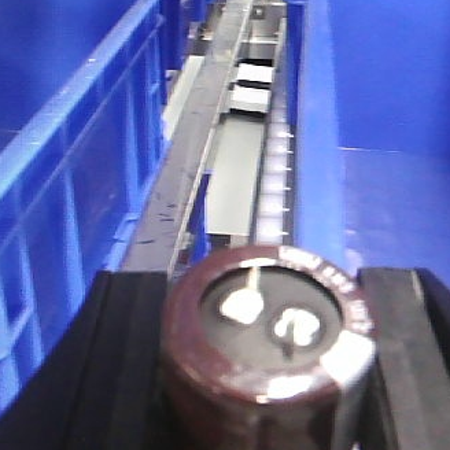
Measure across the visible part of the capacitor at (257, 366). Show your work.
Real size ≈ 2.6 cm
Opposite edges: (162, 366), (369, 366)
Apparent size = 369 - 162 = 207 px
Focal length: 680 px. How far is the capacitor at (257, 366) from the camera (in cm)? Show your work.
Distance = focal length · real size / apparent size = 680 · 2.6 / 207 = 8.5 cm
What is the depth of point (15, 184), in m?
0.299
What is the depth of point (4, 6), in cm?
60.6
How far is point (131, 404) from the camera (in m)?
0.081
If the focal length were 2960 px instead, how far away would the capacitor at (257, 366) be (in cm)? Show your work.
Distance = focal length · real size / apparent size = 2960 · 2.6 / 207 = 37.2 cm
